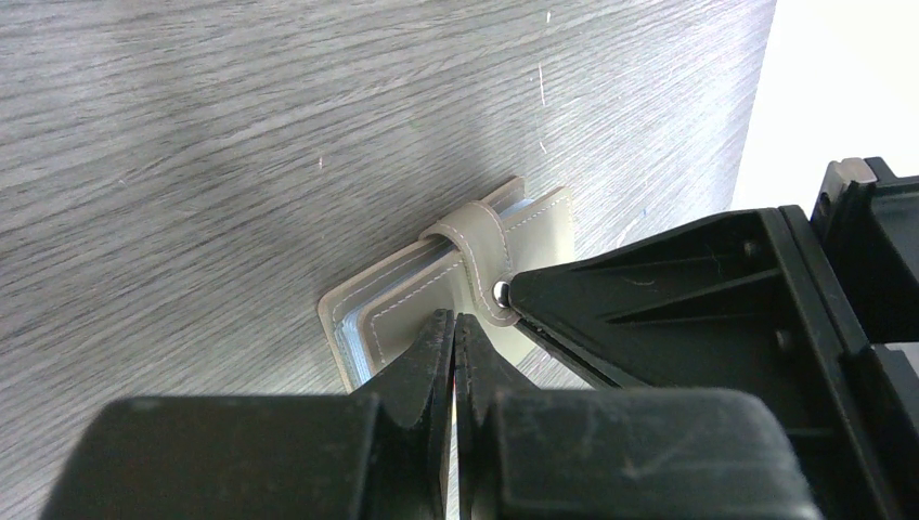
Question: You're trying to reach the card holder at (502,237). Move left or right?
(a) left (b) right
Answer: b

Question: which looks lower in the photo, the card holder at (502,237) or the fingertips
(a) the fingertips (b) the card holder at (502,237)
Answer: a

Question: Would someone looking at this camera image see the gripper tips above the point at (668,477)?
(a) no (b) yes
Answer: b

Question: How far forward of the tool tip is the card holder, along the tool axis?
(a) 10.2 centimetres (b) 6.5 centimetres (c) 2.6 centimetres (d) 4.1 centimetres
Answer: c

